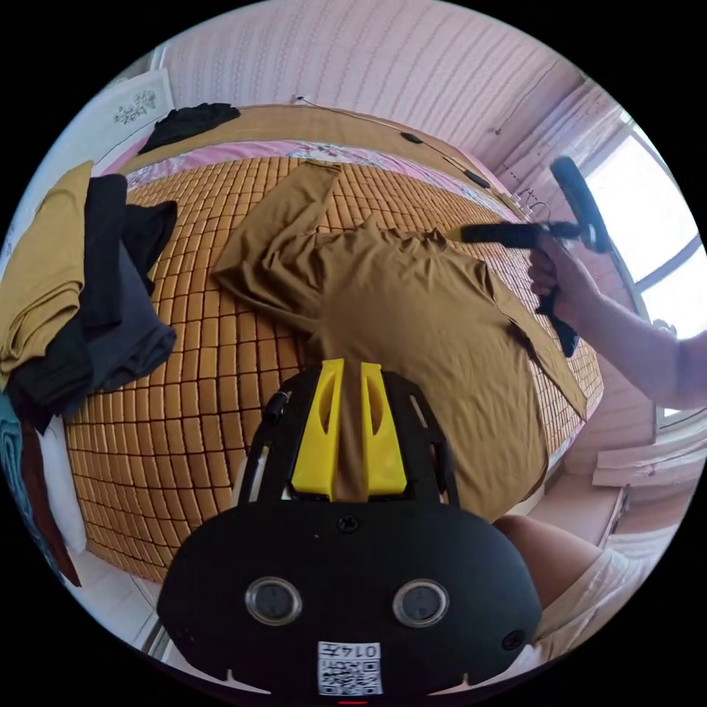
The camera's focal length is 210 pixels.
Input: am i right that point <363, 355> is further from camera than point <504, 371>
Return a boolean.
Output: false
Input: Camera-to-point <248, 381> range? Give it in centimeters.
Output: 19.5 centimetres
Input: Is point <420, 256> further back in the scene than point <209, 448>? Return a boolean.
Output: true
